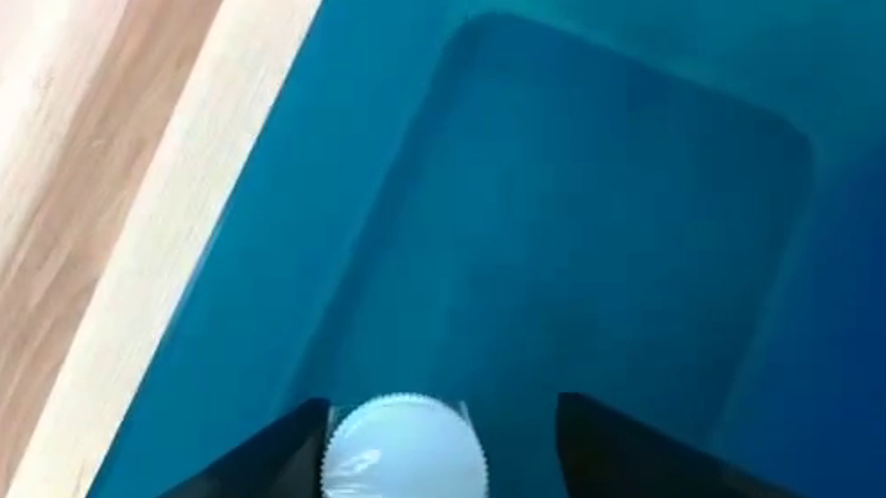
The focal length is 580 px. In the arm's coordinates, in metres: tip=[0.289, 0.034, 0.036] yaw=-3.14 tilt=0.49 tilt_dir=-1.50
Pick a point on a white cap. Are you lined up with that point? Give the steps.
White cap: at (404, 479)
Where the gripper would land: (441, 420)
Error right in the image ≈ -0.006 m
Error up in the image ≈ -0.008 m
Image right, in the arm's axes = (cos(yaw), sin(yaw)) = (cos(-3.14), sin(-3.14)) = (-1.000, -0.002)
Image up, in the arm's axes = (-sin(yaw), cos(yaw)) = (0.002, -1.000)
Move = error right × image right + error up × image up = -0.006 × (-1.000, -0.002) + (-0.008) × (0.002, -1.000) = (0.006, 0.008) m
Goal = tip + move = (0.289, 0.034) + (0.006, 0.008) = (0.295, 0.042) m
Length of the move = √(0.006² + 0.008²) = 0.010 m
Lined up (within 0.02 m)? 0.010 < 0.02, so yes
